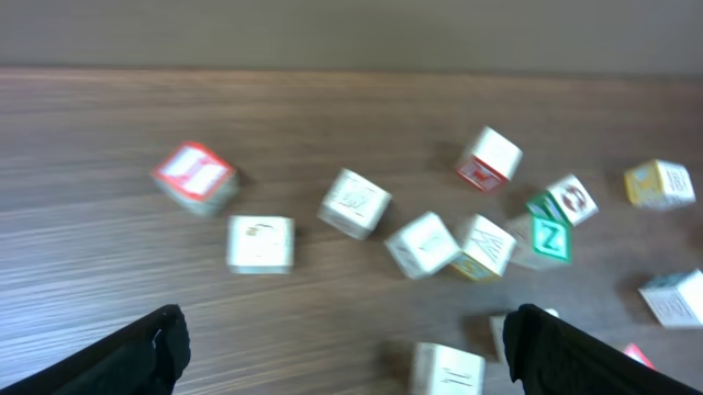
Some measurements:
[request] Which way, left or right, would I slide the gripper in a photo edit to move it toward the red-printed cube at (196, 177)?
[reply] left
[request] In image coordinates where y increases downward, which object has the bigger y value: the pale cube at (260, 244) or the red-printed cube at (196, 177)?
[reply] the pale cube
